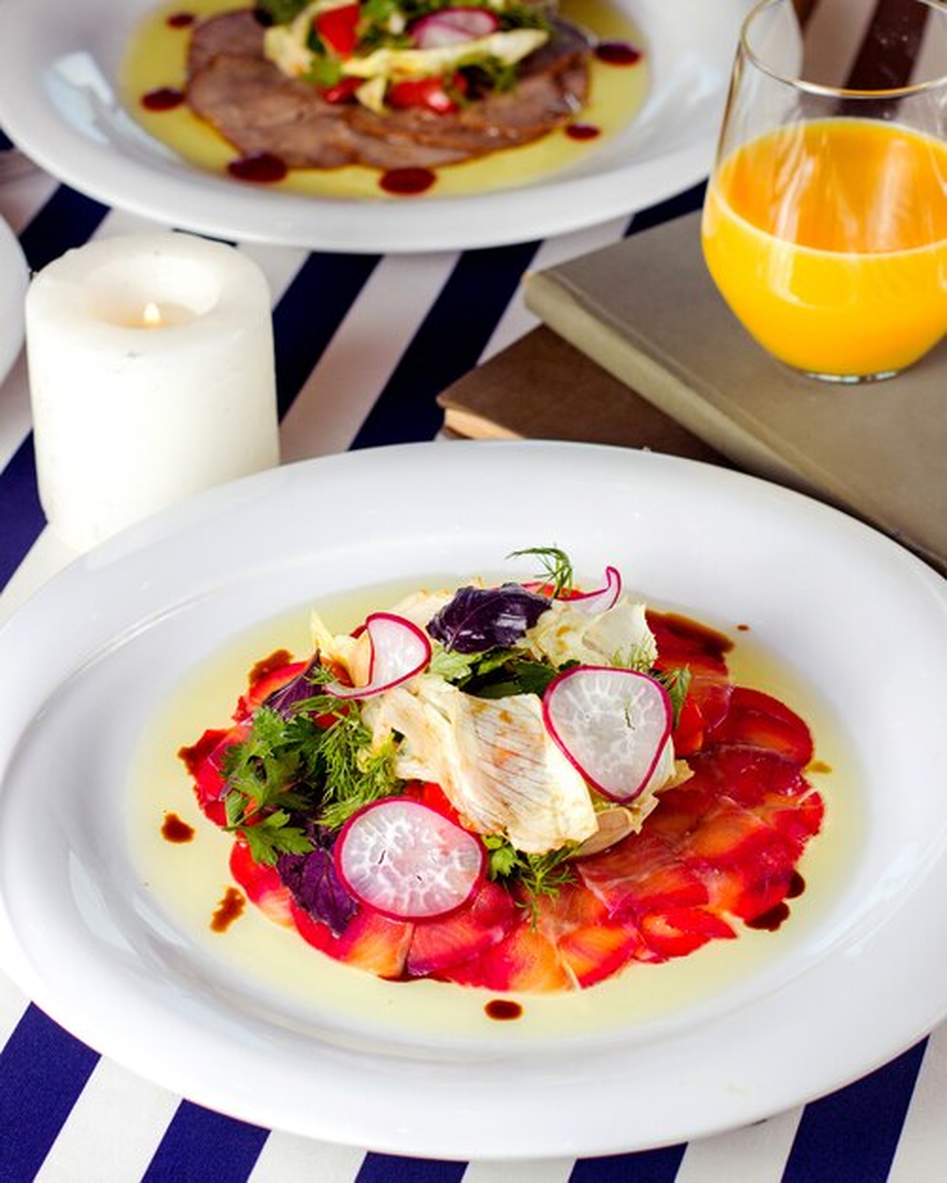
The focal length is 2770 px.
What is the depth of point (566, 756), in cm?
64.0
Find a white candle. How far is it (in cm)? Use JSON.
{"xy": [148, 378], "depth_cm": 76.0}
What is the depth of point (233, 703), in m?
0.719
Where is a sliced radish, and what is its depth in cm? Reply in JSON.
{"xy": [409, 860], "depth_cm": 64.4}
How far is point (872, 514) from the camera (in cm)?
78.2
